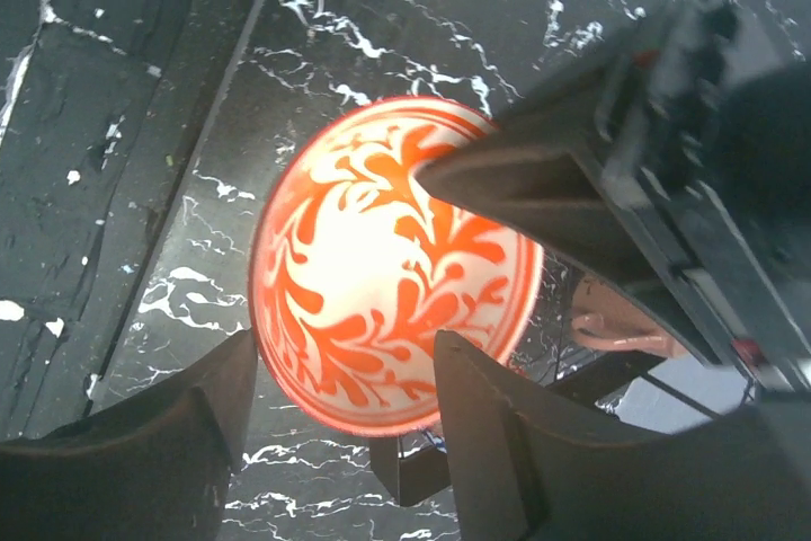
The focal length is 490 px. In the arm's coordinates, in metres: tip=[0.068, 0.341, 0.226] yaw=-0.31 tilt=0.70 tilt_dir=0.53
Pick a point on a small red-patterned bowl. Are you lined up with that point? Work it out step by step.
Small red-patterned bowl: pixel (383, 267)
Spot straight below the gripper: (282, 292)
Error right in the image: about 0.046 m
Error up in the image: about -0.001 m
Image right, in the arm's axes = (cos(yaw), sin(yaw)) = (cos(-0.31), sin(-0.31)) = (0.952, -0.305)
Image up, in the arm's axes = (-sin(yaw), cos(yaw)) = (0.305, 0.952)
Move = error right * image right + error up * image up = 0.046 * (0.952, -0.305) + (-0.001) * (0.305, 0.952) = (0.043, -0.015) m
Target = tip + move = (0.068, 0.341) + (0.043, -0.015) = (0.111, 0.326) m
Distance to move = sqrt(0.043^2 + (-0.015)^2) = 0.046 m
Lined up (within 0.02 m)? 0.046 >= 0.02, so no
